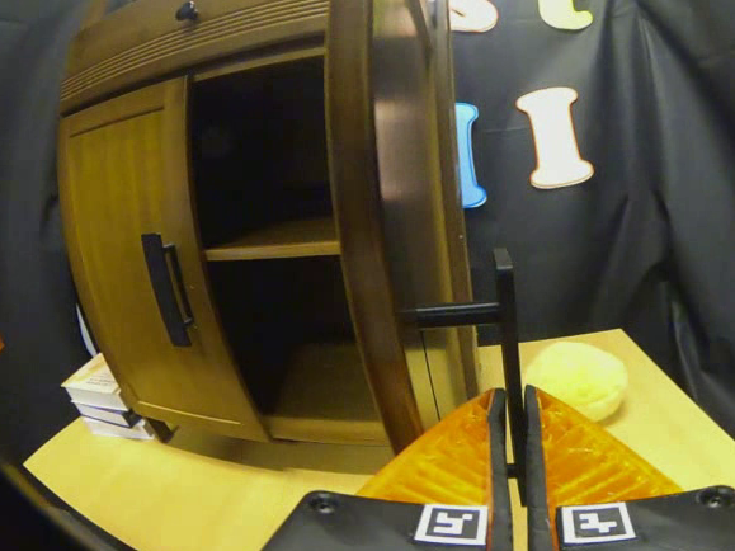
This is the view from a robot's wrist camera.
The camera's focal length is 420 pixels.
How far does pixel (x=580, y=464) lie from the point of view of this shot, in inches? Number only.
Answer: 3.4
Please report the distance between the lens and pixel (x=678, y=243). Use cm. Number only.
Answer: 82.1
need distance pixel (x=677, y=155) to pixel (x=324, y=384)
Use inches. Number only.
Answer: 40.4
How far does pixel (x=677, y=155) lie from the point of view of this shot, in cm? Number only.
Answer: 77.5
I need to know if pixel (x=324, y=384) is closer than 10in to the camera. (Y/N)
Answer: N
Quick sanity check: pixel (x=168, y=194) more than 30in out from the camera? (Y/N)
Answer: N
